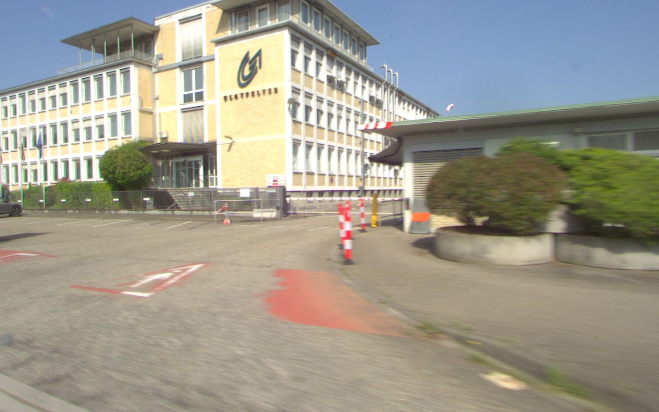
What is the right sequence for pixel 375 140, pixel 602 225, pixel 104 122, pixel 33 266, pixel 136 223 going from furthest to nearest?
pixel 375 140
pixel 104 122
pixel 136 223
pixel 33 266
pixel 602 225

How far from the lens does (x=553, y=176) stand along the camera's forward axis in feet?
25.9

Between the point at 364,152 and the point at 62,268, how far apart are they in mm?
33118

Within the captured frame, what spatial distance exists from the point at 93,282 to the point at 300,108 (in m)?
23.8

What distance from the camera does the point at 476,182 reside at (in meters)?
8.45

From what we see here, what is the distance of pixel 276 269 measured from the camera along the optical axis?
839cm

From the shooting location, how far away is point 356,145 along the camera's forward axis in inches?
1504

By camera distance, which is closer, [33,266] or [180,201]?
[33,266]

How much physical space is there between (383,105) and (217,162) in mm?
19390

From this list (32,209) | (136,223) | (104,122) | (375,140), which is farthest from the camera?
(375,140)

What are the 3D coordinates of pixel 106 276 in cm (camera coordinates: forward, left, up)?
(768, 403, -124)

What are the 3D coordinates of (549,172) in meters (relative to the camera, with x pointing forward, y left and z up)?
(8.27, -3.97, 0.59)

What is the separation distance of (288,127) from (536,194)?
2190cm

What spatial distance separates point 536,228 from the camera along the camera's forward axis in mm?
8082

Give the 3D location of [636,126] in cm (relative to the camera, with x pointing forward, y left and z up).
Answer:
(1139, -756, 188)

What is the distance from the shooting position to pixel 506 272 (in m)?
7.68

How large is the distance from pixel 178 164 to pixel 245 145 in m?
8.05

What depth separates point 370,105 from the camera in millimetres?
41001

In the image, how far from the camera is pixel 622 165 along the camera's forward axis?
820cm

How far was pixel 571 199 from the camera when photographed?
8.55 m

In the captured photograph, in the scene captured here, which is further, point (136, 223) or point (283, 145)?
point (283, 145)

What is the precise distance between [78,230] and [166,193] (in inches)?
701

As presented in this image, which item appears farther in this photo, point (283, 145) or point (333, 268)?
point (283, 145)
